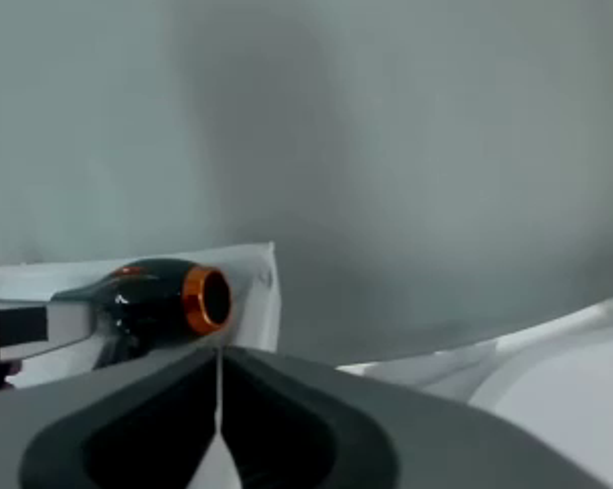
the spot at pixel (x=15, y=156) z distance from camera (m): 0.40
viewer distance to the spot at pixel (x=318, y=65) (m): 0.38
depth of the spot at pixel (x=116, y=184) (m): 0.44
the spot at pixel (x=458, y=384) camera distance (m): 0.61
